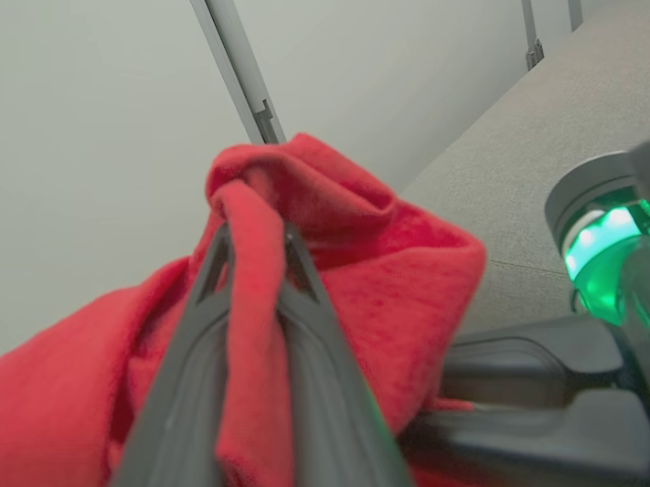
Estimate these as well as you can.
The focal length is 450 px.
From the viewpoint of this photo, the point at 499,280 is 48.4 cm away.
The point at 516,11 is at a depth of 142.2 cm.
The scene depth at the point at 19,228 is 49.5 cm.
In this photo, of the point at 218,13 and the point at 441,99, the more distant one is the point at 441,99.
The z-distance from the camera to the point at 509,248 is 48.5 cm.
